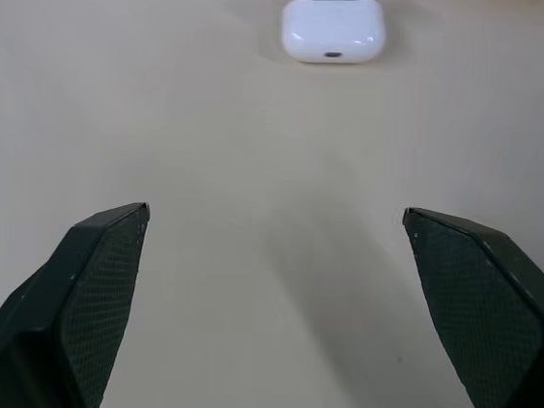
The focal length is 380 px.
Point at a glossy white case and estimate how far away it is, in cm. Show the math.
Location: (324, 31)
Edge pixels: (282, 30), (385, 30)
Apparent size = 385 - 282 = 103 px
Actual size ≈ 5.1 cm
Depth = focal length * actual size / apparent size = 380 * 5.1 / 103 = 18.8 cm
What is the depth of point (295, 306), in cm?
13.6
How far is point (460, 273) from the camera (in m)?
0.076
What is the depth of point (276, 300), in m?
0.137
